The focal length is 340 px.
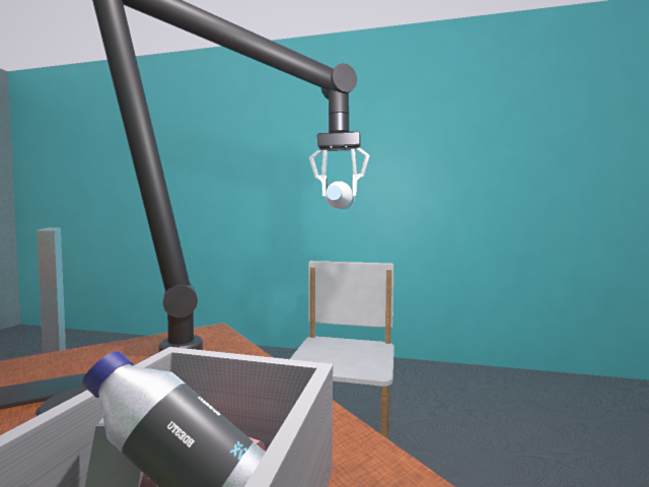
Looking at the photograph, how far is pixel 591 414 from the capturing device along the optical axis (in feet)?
6.11

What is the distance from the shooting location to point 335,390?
2.12 metres

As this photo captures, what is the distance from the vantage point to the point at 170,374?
0.25 meters

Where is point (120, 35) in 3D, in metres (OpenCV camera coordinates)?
(-0.352, -0.359, 0.583)

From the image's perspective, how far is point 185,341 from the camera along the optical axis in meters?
0.65

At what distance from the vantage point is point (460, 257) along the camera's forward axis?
8.178 feet

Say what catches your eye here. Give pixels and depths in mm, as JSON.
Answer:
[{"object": "bottle", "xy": [169, 427], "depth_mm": 216}]

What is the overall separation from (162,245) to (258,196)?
2.23m

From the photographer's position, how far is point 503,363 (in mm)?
2472

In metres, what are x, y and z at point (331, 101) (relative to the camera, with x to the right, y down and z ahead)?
(0.015, -0.319, 0.763)

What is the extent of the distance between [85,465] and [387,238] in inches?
95.43

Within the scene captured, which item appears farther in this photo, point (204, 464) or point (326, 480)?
point (326, 480)

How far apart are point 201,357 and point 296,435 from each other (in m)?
0.18

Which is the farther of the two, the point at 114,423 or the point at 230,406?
the point at 230,406

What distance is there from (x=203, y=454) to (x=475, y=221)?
2548 millimetres

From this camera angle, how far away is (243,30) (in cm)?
66.4

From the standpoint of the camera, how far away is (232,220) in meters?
2.87

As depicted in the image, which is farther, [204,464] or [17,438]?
[17,438]
